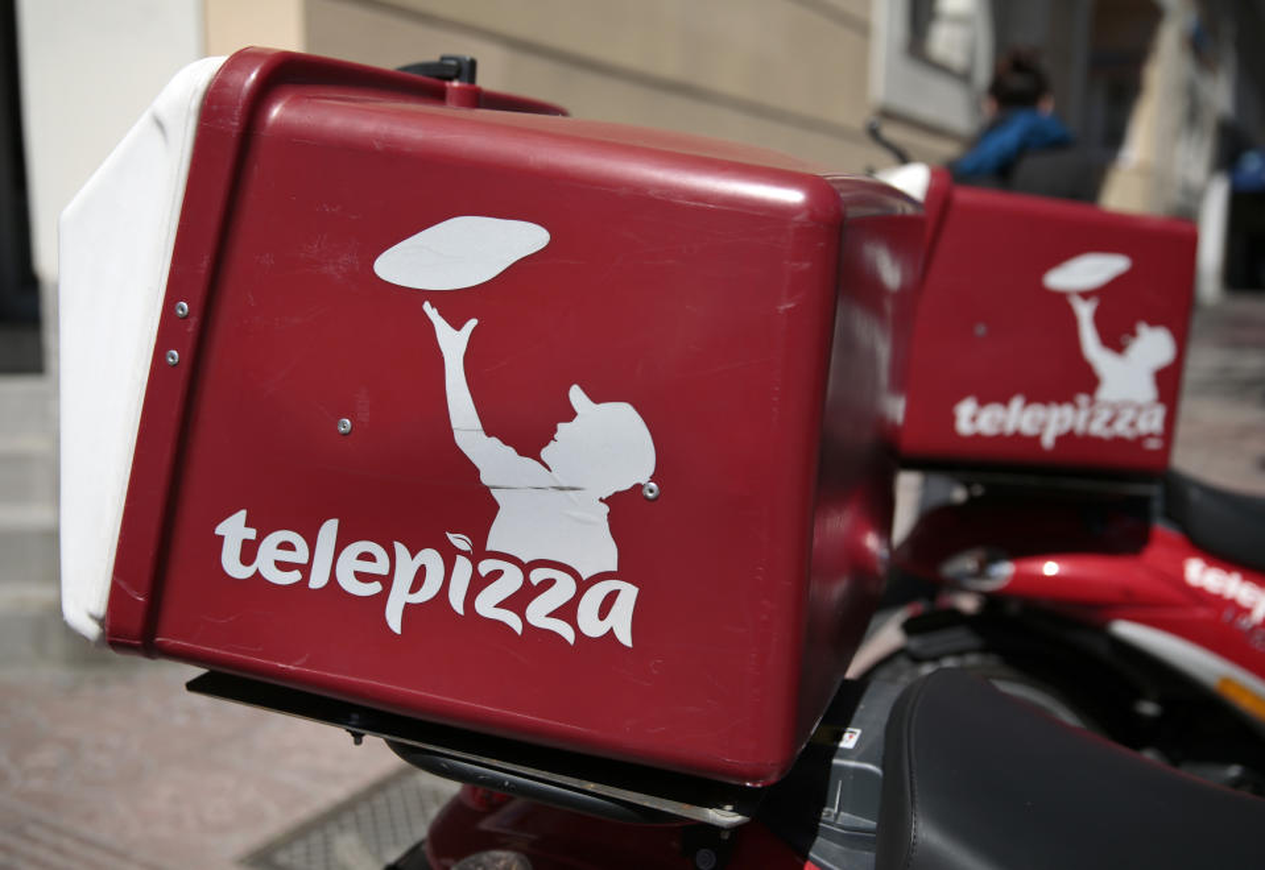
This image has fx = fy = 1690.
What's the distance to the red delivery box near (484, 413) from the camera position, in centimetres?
108 centimetres
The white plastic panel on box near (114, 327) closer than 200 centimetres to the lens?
yes
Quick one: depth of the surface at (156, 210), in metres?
1.13 metres
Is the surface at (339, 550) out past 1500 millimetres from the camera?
no
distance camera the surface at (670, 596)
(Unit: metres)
1.06 metres
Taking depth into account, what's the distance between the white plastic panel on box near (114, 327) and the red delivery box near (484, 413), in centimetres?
27 centimetres
